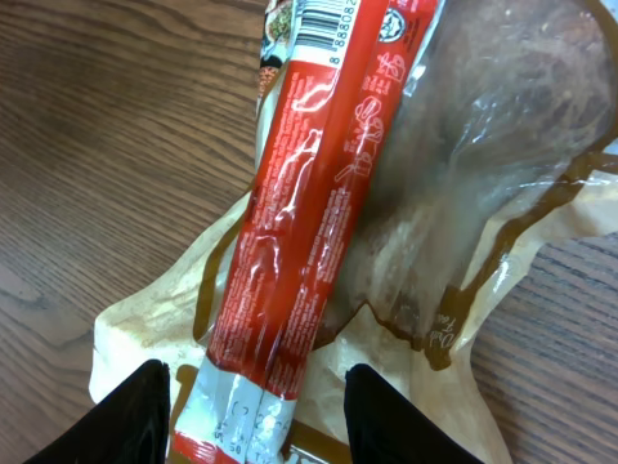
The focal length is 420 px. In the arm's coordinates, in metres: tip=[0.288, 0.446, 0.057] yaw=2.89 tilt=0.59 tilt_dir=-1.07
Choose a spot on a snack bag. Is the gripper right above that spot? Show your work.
Snack bag: at (258, 300)
Going straight down, the gripper lands at: (287, 362)
Error right in the picture ≈ -0.007 m
Error up in the picture ≈ 0.016 m
Picture right, in the arm's axes = (cos(yaw), sin(yaw)) = (cos(2.89), sin(2.89)) = (-0.969, 0.249)
Picture up, in the arm's axes = (-sin(yaw), cos(yaw)) = (-0.249, -0.969)
Move = error right * picture right + error up * picture up = -0.007 * (-0.969, 0.249) + 0.016 * (-0.249, -0.969) = (0.003, -0.017) m
Goal = tip + move = (0.288, 0.446) + (0.003, -0.017) = (0.291, 0.429) m
Length of the move = sqrt(0.003^2 + (-0.017)^2) = 0.017 m
Lined up (within 0.02 m)? 0.017 < 0.02, so yes
